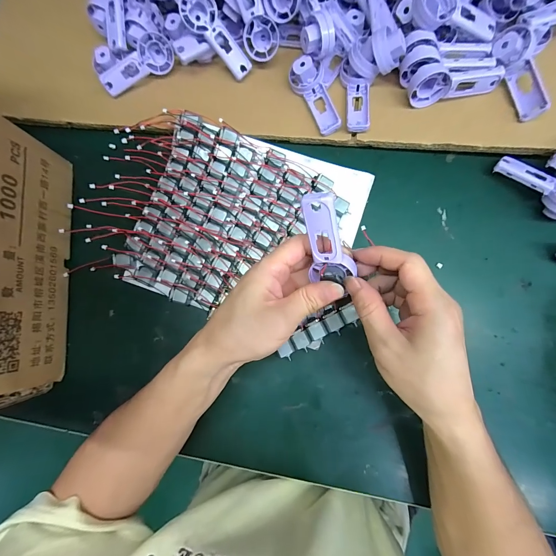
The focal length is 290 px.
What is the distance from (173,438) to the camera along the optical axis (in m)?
0.252

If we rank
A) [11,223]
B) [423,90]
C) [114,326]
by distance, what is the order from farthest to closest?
1. [114,326]
2. [423,90]
3. [11,223]

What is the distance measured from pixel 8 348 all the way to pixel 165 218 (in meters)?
0.194

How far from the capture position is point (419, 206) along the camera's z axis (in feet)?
1.082

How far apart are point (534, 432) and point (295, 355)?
0.821 feet

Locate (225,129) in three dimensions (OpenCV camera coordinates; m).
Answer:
(-0.060, -0.169, 0.331)

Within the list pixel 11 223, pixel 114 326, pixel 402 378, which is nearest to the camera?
pixel 402 378

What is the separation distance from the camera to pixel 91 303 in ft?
1.216

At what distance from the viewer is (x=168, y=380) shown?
0.239 metres

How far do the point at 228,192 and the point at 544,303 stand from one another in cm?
36.2

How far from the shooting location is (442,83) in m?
0.306

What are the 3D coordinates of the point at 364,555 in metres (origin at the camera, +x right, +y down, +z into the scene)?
(0.085, 0.272, 0.283)

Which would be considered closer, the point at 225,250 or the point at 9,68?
the point at 225,250

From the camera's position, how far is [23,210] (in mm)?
294

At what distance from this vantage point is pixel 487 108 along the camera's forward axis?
31.5cm

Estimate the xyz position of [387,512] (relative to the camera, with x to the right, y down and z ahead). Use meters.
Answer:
(0.158, 0.337, 0.416)

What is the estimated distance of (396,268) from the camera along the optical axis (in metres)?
0.219

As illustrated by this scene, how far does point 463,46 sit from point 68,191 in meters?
0.478

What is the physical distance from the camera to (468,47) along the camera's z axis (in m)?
0.304

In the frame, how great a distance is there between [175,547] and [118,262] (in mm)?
274

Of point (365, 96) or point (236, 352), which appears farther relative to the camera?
point (365, 96)

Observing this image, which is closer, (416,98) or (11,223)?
(11,223)

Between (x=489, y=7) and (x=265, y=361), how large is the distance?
447 millimetres
